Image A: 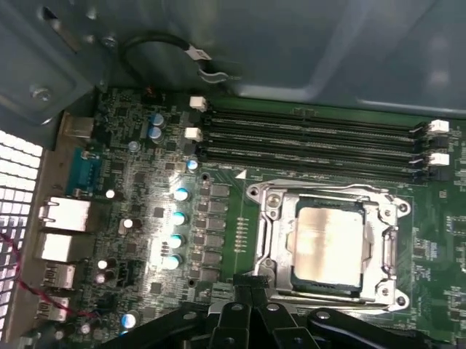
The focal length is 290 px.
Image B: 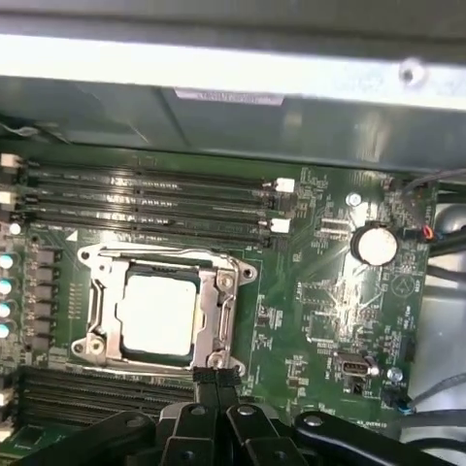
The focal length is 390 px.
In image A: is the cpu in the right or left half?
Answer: Right
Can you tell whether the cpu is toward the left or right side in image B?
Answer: Left
